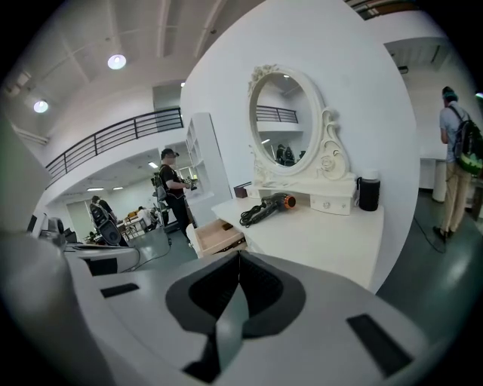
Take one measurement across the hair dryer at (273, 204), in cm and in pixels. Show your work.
Real size ≈ 25.9 cm
Endpoints: (240, 219), (293, 196)
Size in pixels = sqrt((293 - 240)^2 + (219 - 196)^2) = 58 px
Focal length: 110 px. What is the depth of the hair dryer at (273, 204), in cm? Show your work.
Distance = focal length * real size / size in pixels = 110 * 25.9 / 58 = 49.1 cm
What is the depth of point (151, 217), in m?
3.060
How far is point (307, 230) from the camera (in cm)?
34.8
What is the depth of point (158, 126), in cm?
279.6
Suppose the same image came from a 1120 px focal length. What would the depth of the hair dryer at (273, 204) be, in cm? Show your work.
Distance = focal length * real size / size in pixels = 1120 * 25.9 / 58 = 500.1 cm
